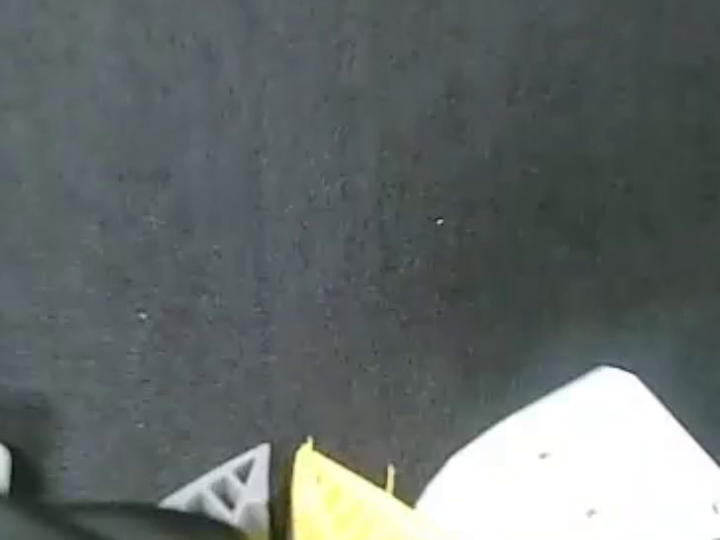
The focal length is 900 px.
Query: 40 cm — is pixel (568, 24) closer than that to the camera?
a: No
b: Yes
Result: b
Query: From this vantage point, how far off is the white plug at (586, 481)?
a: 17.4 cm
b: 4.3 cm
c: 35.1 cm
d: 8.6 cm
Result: a
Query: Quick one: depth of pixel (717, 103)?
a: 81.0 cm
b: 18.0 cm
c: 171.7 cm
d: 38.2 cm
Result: b
